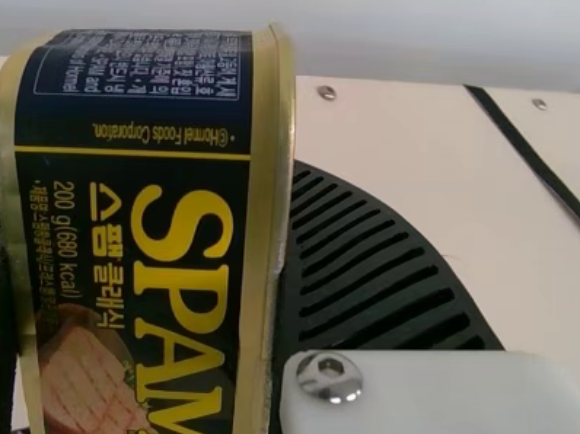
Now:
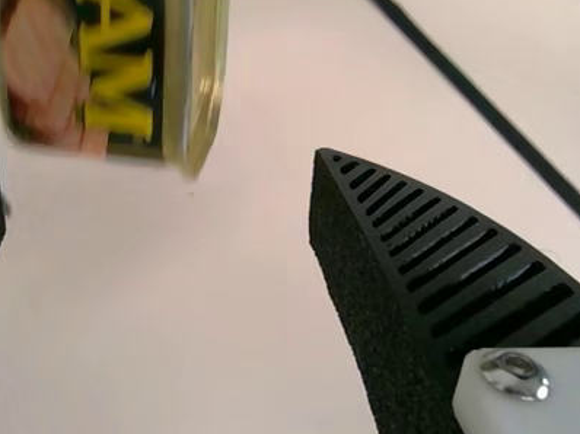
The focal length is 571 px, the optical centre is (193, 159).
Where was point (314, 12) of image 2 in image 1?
[549, 275]
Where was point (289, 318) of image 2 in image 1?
out of view
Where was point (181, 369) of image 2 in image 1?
out of view
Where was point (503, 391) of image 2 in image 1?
on the gripper
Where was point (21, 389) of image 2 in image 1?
out of view
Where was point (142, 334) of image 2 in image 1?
out of view
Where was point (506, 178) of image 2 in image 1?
out of view
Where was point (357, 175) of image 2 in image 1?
on the gripper
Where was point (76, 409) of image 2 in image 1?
out of view
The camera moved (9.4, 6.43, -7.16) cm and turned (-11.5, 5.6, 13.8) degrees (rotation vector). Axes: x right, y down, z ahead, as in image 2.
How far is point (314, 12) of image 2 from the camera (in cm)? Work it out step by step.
Match in image 1: (549, 275)
Lens distortion: small
Without the rotation = (549, 275) rotated by (11.5, -5.6, -13.8) degrees = (477, 81)
Shift in x = 477 − 314 = 163 px
Pixels from centre = 477 − 193 = 284 px
Depth = (focal length × move right − pixels from centre × move ahead) ÷ shift = (571 × 9.4 − 284 × (-7.16)) ÷ 163 = (5367.4 − (-2033.44)) ÷ 163 = 7400.84 ÷ 163 = 45.4 cm
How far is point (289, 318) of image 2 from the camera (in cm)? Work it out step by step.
Match in image 1: out of view, so can't triangulate
Depth by eye ≈ 29.5 cm
